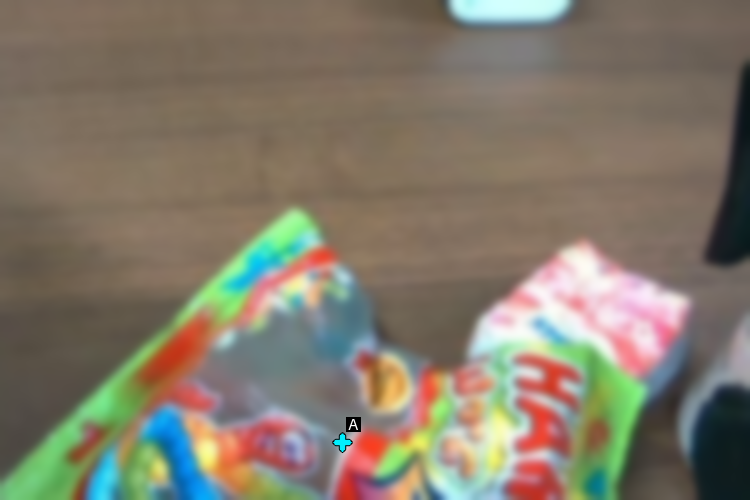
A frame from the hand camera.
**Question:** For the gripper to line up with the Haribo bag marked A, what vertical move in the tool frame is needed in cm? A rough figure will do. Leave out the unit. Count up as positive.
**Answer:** -8

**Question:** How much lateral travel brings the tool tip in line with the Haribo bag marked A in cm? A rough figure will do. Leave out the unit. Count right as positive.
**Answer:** +1

